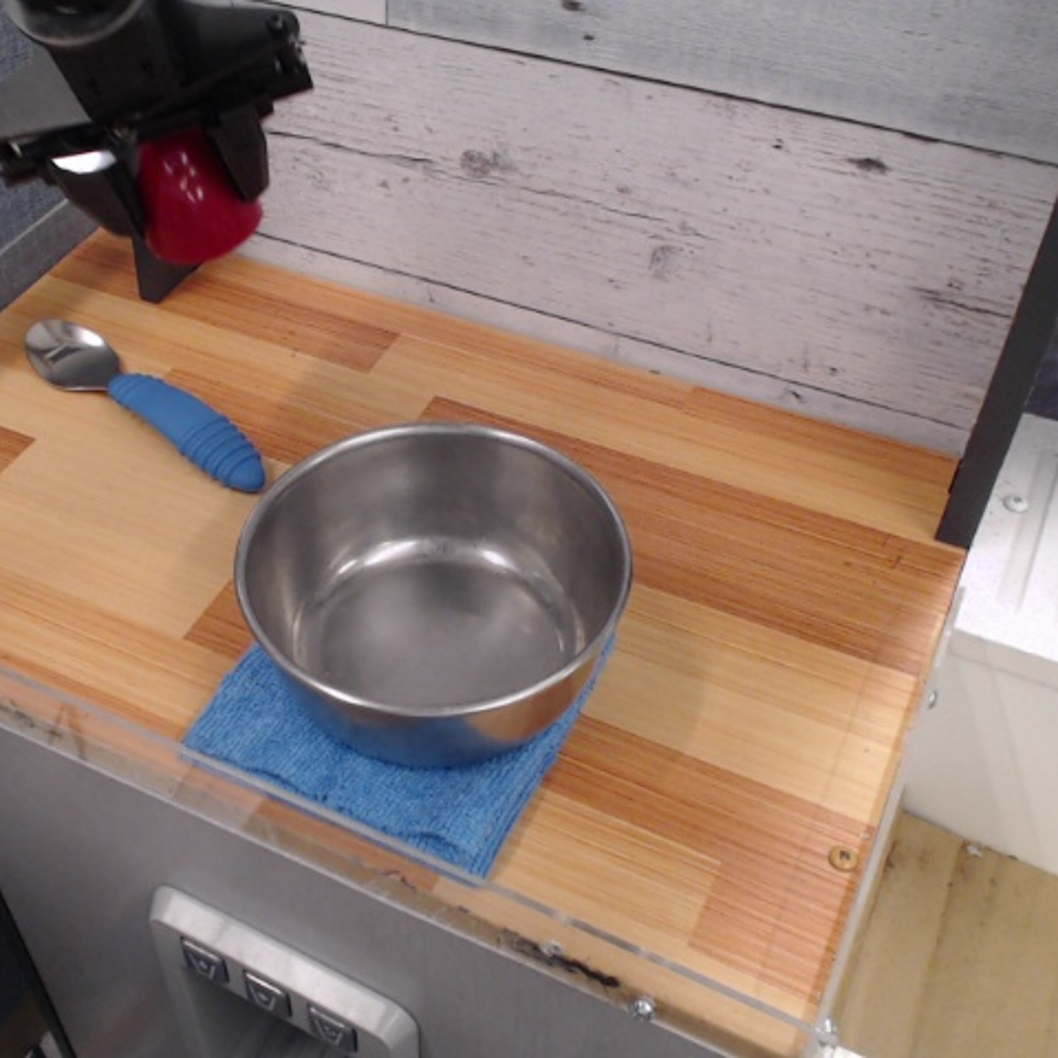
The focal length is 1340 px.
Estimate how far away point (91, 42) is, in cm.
34.6
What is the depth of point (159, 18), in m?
0.370
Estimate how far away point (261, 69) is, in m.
0.411
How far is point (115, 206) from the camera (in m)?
0.432
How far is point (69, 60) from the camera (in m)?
0.363
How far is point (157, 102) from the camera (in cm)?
39.1
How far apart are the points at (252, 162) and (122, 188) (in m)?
0.043
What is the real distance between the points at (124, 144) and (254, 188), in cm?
4.8
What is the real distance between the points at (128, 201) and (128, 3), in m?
0.096
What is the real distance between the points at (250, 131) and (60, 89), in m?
0.057
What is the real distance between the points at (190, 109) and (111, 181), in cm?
3.4
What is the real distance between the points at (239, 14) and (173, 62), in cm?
3.2
